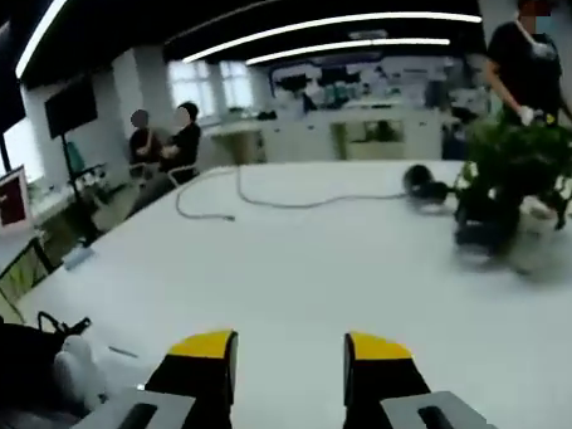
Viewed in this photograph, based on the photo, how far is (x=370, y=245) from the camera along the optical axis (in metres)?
0.55

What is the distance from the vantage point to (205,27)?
11.002 feet

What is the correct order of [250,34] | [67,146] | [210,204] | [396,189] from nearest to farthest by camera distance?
[396,189], [210,204], [67,146], [250,34]

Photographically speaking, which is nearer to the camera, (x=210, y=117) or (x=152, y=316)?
(x=152, y=316)

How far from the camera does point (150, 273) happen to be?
1.835 ft

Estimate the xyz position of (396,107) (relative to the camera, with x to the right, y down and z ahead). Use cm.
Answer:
(106.1, -101.6, 224.3)

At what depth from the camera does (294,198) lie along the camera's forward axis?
84.7 centimetres

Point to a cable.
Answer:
(260,203)

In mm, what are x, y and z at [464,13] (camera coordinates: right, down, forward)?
(2544, -2822, 2292)

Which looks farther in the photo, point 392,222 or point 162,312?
point 392,222

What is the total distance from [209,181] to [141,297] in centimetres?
76.3

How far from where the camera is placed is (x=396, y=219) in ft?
2.05

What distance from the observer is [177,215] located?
2.799 ft

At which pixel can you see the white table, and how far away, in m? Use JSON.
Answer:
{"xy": [323, 258], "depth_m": 0.534}

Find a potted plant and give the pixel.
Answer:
(518, 176)

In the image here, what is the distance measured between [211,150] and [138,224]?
2383 mm

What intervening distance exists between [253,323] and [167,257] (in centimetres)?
33.5

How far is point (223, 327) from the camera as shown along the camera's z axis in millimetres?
397

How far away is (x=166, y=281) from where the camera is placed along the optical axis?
529mm

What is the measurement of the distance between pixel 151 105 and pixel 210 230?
3468mm
